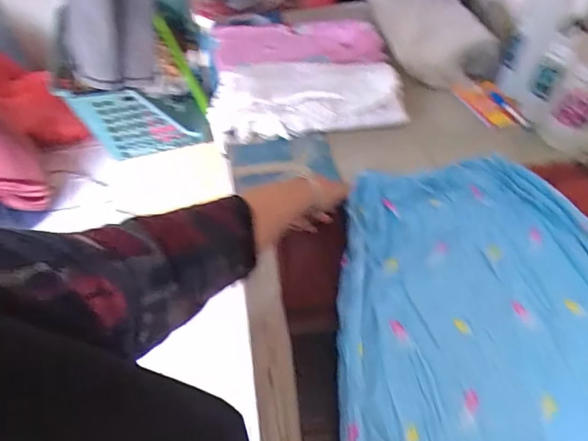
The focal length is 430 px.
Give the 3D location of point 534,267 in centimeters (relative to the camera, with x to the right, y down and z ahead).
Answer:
(34.2, 6.7, 57.6)

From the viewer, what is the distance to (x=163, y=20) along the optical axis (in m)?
1.385

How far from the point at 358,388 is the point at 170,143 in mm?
1090

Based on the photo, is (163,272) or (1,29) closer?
(163,272)

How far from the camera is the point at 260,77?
0.833 meters

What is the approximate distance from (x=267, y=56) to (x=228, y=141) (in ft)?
1.067

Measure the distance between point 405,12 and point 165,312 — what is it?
3.582ft

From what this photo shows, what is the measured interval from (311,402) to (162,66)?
115.1 cm

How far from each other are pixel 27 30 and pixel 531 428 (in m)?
2.052

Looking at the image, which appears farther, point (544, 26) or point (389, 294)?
point (544, 26)

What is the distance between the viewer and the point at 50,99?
1.834 metres

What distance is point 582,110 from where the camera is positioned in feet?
2.340

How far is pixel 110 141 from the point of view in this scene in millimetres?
1342

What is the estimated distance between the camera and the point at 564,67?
74.1 cm

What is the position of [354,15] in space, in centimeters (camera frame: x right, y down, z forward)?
(17.4, -57.3, 117.8)

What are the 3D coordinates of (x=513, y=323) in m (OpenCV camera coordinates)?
(0.285, 0.133, 0.529)

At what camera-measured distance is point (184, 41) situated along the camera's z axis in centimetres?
142.7

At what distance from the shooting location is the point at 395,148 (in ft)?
2.684

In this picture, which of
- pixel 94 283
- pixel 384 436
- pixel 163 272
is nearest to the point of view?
pixel 94 283

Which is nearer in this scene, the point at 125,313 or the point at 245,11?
the point at 125,313

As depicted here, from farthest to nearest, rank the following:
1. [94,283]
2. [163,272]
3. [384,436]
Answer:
[384,436] > [163,272] > [94,283]

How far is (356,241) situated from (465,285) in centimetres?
16.2

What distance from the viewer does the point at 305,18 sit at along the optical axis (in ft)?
3.880
